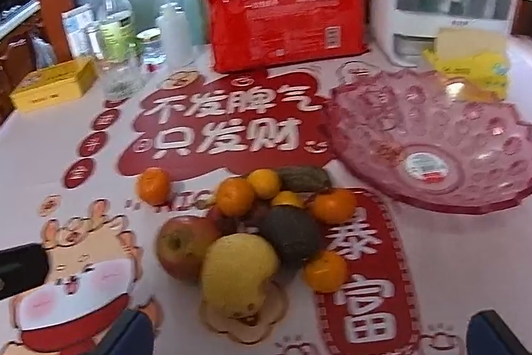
Tell me if the avocado would slide into a 7 cm opening without touching the sides.
a. No b. Yes
b
Estimate depth: the apple.
a. 130 cm b. 32 cm c. 65 cm d. 16 cm
b
Depth to the pear, please.
a. 109 cm b. 29 cm c. 57 cm d. 209 cm
b
distance from camera to the bowl?
a. 49 cm b. 32 cm
a
